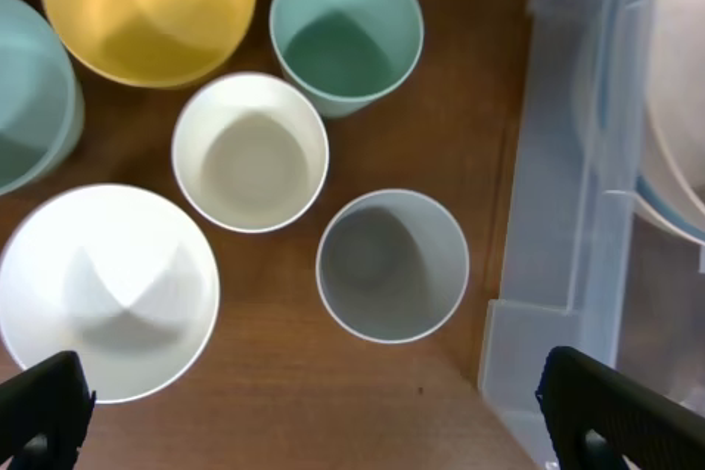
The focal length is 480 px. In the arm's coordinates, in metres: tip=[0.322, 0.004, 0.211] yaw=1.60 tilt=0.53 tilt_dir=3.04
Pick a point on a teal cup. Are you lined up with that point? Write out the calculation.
Teal cup: at (345, 15)
Going straight down, the gripper lands at: (292, 280)
Offset right in the picture ≈ 0.031 m
Offset up in the picture ≈ 0.164 m
Picture right, in the arm's axes = (cos(yaw), sin(yaw)) = (cos(1.60), sin(1.60)) = (-0.029, 1.000)
Picture up, in the arm's axes = (-sin(yaw), cos(yaw)) = (-1.000, -0.029)
Move = offset right · picture right + offset up · picture up = 0.031 · (-0.029, 1.000) + 0.164 · (-1.000, -0.029) = (-0.165, 0.026) m
Target = tip + move = (0.322, 0.004) + (-0.165, 0.026) = (0.157, 0.030) m
Length of the move = √((-0.165)² + 0.026²) = 0.167 m
Lined up (within 0.02 m)? 0.167 ≥ 0.02, so no
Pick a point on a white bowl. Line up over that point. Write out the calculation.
White bowl: at (106, 285)
Going straight down, the gripper lands at: (292, 280)
Offset right in the picture ≈ -0.117 m
Offset up in the picture ≈ -0.003 m
Picture right, in the arm's axes = (cos(yaw), sin(yaw)) = (cos(1.60), sin(1.60)) = (-0.029, 1.000)
Picture up, in the arm's axes = (-sin(yaw), cos(yaw)) = (-1.000, -0.029)
Move = offset right · picture right + offset up · picture up = -0.117 · (-0.029, 1.000) + (-0.003) · (-1.000, -0.029) = (0.006, -0.117) m
Target = tip + move = (0.322, 0.004) + (0.006, -0.117) = (0.328, -0.113) m
Length of the move = √(0.006² + (-0.117)²) = 0.117 m
Lined up already (within 0.02 m)? 0.117 ≥ 0.02, so no
